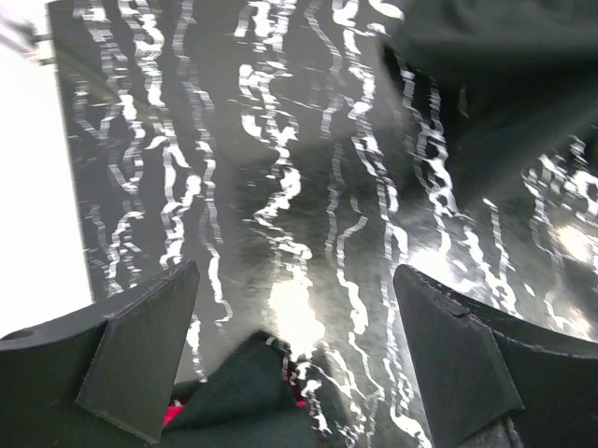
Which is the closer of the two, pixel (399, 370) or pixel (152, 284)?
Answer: The nearer to the camera, of pixel (399, 370) and pixel (152, 284), is pixel (152, 284).
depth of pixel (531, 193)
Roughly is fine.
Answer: The camera sees pixel (531, 193) at a depth of 356 mm.
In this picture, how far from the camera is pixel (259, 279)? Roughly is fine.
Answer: Pixel (259, 279) sits 385 mm from the camera.
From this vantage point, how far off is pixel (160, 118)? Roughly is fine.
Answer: The picture puts pixel (160, 118) at a depth of 400 mm.
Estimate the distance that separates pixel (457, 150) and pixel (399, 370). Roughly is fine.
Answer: Pixel (399, 370) lies at a distance from pixel (457, 150) of about 230 mm.
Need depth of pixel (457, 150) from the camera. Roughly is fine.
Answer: Seen from the camera, pixel (457, 150) lies at a depth of 365 mm.
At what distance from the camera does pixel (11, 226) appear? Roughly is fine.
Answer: Pixel (11, 226) sits 391 mm from the camera.
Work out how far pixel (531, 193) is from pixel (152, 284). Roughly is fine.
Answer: The Euclidean distance from pixel (531, 193) to pixel (152, 284) measures 369 mm.
